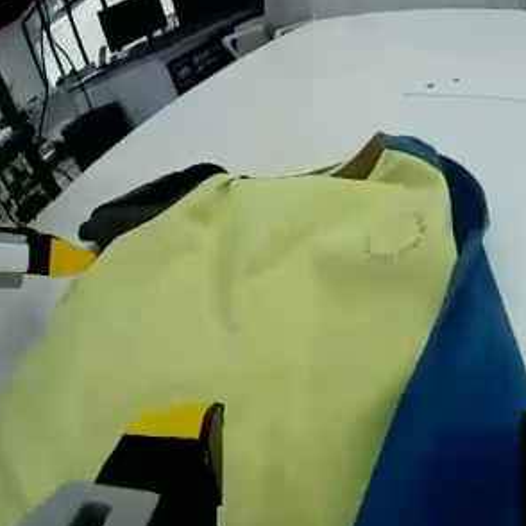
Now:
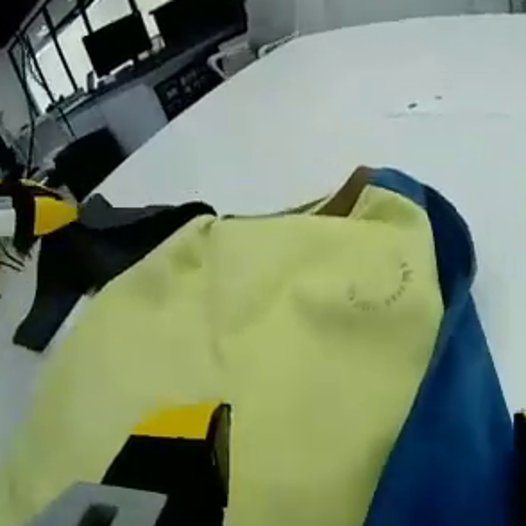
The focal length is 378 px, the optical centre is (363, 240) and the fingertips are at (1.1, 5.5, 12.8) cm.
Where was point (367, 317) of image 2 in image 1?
[382, 268]
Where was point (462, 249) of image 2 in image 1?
[476, 208]
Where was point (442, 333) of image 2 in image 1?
[455, 280]
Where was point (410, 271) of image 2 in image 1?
[426, 226]
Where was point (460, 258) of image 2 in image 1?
[474, 215]
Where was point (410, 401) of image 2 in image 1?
[423, 343]
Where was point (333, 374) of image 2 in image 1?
[345, 324]
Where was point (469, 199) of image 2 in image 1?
[485, 171]
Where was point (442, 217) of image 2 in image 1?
[459, 181]
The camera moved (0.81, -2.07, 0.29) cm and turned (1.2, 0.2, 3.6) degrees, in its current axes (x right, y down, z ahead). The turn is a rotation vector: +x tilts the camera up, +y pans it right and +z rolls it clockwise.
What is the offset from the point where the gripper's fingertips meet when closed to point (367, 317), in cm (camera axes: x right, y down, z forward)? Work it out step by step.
Match in image 1: (382, 268)
Lens distortion: small
With the camera's turn undone = (382, 268) rotated by (-1.2, -0.2, -3.6) degrees = (383, 275)
Shift in y = 275 - 317 = -42 px
Pixels from centre = 275 - 240 = 35 px
Depth = (focal length * move down - pixels from centre * move ahead) / shift = (378 * (-2.07) - 35 * 0.29) / (-42) = (-782.46 - 10.15) / (-42) = -792.61 / (-42) = 18.9 cm
Right of the camera = (x - centre x) * depth / focal length = (367 - 363) * 18.9 / 378 = 0.2 cm
Down from the camera = (y - centre y) * depth / focal length = (317 - 240) * 18.9 / 378 = 3.9 cm
Offset = (right, down, depth) - fingertips = (0.2, 3.9, 18.9) - (1.1, 5.5, 12.8) = (-0.9, -1.6, 6.1) cm
Between the fingers? no
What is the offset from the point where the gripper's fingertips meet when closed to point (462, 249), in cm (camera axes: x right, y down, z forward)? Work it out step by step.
Match in image 1: (476, 208)
Lens distortion: small
With the camera's turn undone = (476, 208) rotated by (-1.2, -0.2, -3.6) degrees = (472, 209)
Shift in y = 209 - 249 = -40 px
Pixels from centre = 209 - 240 = -31 px
Depth = (focal length * move down - pixels from centre * move ahead) / shift = (378 * (-2.07) - (-31) * 0.29) / (-40) = (-782.46 - (-8.99)) / (-40) = -773.47 / (-40) = 19.3 cm
Right of the camera ≈ 5.2 cm
Down from the camera ≈ 0.5 cm
Offset = (right, down, depth) - fingertips = (5.2, 0.5, 19.3) - (1.1, 5.5, 12.8) = (4.1, -5.0, 6.5) cm
Between the fingers? no
